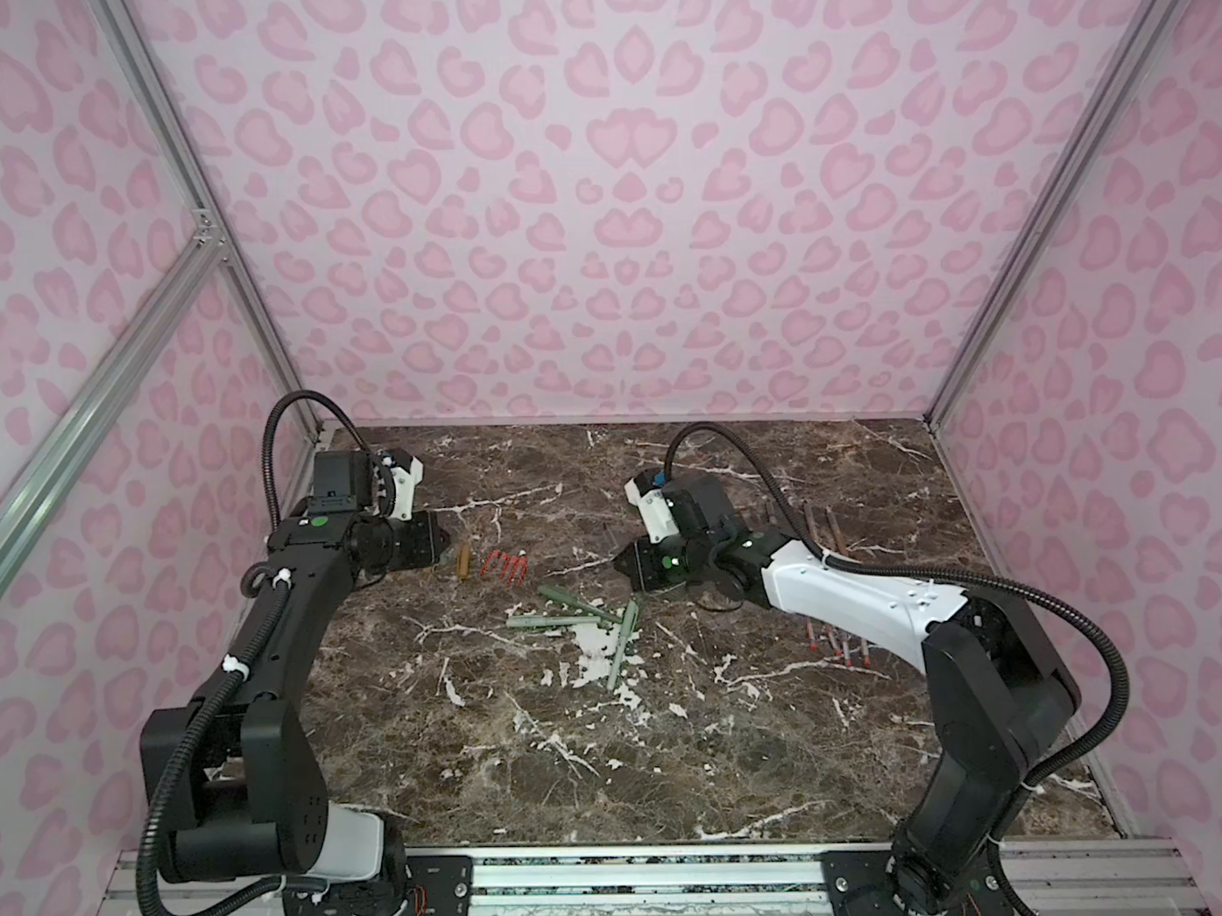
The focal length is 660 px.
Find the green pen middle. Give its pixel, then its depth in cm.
(565, 595), 99.6 cm
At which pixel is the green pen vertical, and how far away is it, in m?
(631, 616), 0.969 m
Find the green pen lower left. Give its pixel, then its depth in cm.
(517, 620), 96.5 cm
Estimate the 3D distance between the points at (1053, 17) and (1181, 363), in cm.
43.8
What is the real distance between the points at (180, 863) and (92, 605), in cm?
45.6
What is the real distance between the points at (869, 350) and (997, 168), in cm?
32.5
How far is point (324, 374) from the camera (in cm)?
118.7
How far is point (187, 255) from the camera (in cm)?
89.5
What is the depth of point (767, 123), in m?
0.877
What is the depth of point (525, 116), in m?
0.870
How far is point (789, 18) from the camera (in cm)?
78.9
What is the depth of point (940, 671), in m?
0.479
